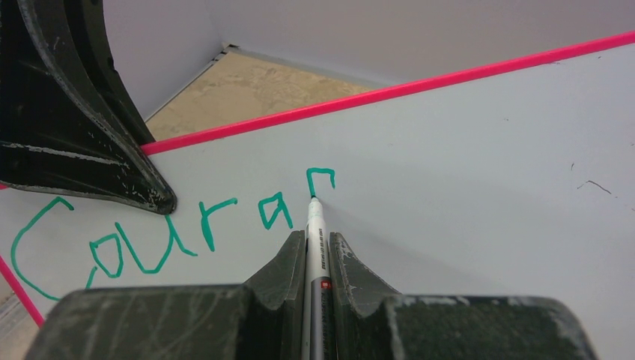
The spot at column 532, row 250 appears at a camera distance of 19 centimetres.
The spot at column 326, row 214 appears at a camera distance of 19 centimetres.
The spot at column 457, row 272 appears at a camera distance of 20 centimetres.
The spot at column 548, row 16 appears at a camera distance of 39 centimetres.
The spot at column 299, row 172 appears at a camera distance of 19 centimetres.
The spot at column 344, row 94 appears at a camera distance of 59 centimetres.
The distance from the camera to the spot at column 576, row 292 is 19 centimetres.
